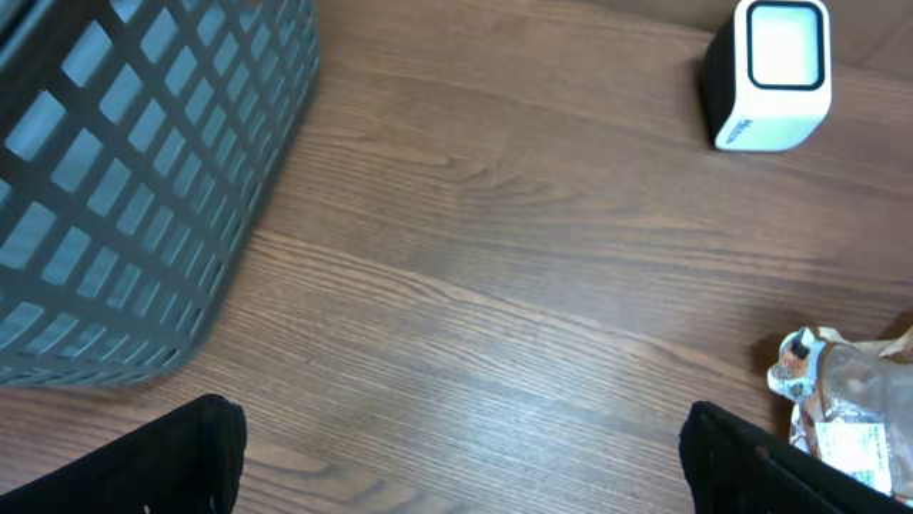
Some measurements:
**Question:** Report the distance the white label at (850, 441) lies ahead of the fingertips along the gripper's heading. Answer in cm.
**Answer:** around 16.8 cm

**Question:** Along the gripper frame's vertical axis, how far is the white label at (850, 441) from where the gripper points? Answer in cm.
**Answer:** down 19.1 cm

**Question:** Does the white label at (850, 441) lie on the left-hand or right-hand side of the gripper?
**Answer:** right

